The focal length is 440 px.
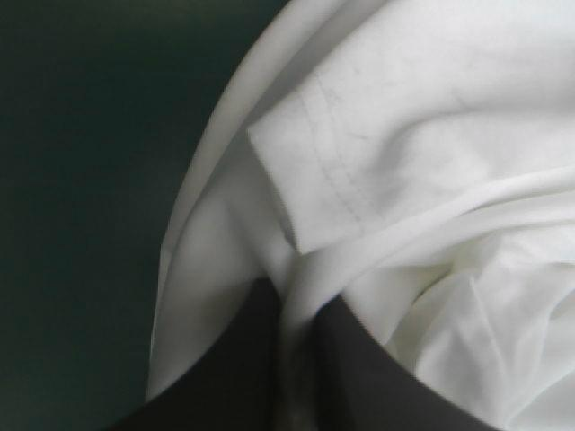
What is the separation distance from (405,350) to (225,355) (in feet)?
0.221

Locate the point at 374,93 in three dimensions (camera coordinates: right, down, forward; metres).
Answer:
(0.021, -0.024, 0.105)

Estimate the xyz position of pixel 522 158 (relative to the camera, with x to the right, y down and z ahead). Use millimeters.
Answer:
(59, -9, 113)

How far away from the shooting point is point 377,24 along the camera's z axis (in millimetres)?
102

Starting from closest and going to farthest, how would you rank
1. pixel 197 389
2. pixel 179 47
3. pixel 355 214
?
pixel 197 389
pixel 355 214
pixel 179 47

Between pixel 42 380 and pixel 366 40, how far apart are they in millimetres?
160

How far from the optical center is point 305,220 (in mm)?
100

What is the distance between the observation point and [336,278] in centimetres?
10.1

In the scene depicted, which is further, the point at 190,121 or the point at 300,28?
the point at 190,121

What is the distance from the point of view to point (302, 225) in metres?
0.100

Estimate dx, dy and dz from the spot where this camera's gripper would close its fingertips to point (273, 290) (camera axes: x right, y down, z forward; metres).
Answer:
(-0.004, -0.009, -0.016)

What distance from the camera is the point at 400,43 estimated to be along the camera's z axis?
4.13 inches

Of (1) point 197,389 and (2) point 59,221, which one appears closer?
(1) point 197,389

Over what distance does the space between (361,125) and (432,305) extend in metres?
0.060

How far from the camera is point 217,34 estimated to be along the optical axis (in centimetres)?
15.0

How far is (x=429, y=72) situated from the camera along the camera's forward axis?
10.8cm

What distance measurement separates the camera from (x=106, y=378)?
16.3cm

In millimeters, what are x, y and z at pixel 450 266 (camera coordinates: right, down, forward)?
(48, 21, 130)

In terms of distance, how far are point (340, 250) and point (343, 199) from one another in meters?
0.012

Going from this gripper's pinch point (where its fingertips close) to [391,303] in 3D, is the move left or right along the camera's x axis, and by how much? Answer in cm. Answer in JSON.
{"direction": "right", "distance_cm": 2.8}

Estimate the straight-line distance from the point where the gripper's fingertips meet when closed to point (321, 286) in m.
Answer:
0.026

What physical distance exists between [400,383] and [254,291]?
0.047m

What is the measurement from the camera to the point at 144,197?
0.156 meters

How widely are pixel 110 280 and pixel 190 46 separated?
87 mm

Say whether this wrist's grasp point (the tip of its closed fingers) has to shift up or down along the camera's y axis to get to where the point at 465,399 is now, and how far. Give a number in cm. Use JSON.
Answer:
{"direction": "down", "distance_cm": 2.7}

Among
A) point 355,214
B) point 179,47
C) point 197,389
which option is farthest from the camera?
point 179,47
